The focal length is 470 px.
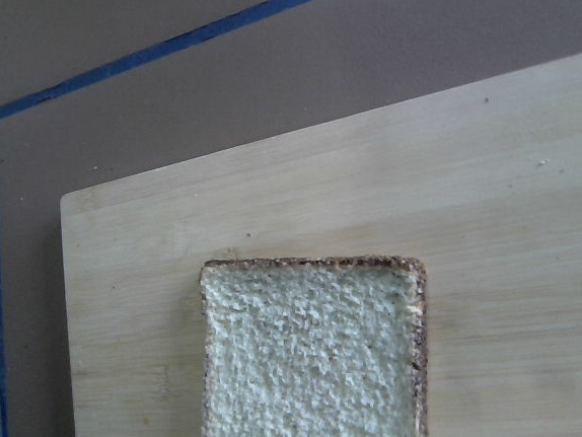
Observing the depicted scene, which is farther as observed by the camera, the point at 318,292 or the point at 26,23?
the point at 26,23

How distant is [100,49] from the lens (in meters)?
0.313

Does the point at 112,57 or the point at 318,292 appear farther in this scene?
the point at 112,57

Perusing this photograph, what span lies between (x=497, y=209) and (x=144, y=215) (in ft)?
0.627

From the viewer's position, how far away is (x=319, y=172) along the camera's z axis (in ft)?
0.786

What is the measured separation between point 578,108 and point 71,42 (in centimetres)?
31.1

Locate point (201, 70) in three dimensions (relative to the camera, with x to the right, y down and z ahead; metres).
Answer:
(-0.054, -0.089, 0.282)

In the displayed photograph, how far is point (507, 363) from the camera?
19.8 cm

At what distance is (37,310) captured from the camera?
30.7 centimetres

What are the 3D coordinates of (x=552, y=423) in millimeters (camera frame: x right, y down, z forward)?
(106, 83, 190)

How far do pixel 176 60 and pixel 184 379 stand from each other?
18.9 centimetres

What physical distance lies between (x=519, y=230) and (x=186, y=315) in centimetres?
17.2

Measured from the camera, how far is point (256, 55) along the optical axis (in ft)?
0.882

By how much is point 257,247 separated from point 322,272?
0.043m

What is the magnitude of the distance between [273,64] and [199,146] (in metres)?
0.064

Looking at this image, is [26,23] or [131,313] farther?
[26,23]

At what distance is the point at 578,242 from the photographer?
193 mm

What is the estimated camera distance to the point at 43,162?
32.1cm

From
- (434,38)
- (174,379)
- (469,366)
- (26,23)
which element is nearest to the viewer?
(469,366)

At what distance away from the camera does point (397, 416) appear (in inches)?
8.06

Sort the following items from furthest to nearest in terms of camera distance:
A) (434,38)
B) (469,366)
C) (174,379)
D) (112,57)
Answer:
1. (112,57)
2. (174,379)
3. (434,38)
4. (469,366)

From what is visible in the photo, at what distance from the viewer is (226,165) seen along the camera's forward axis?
0.261 m

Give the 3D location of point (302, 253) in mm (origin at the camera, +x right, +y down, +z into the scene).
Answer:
(6, 18, 237)
